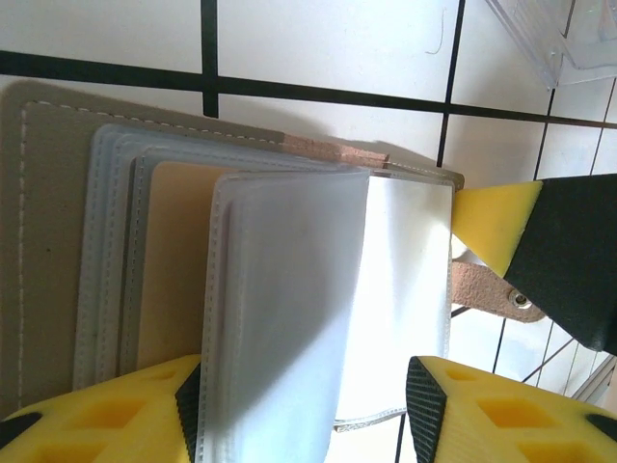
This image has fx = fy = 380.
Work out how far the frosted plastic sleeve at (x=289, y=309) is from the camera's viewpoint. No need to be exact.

Approximately 8 centimetres

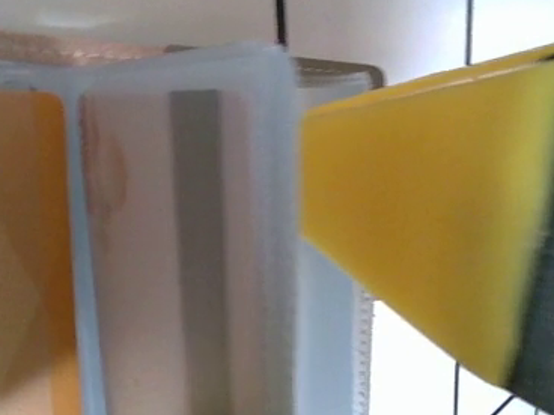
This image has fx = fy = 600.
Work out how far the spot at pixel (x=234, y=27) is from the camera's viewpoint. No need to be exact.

Approximately 14 centimetres

